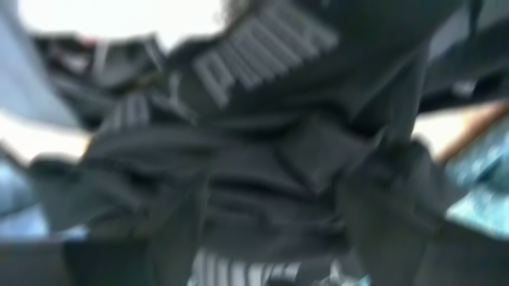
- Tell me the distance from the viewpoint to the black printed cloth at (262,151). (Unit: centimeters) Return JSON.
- {"estimate_cm": 12}
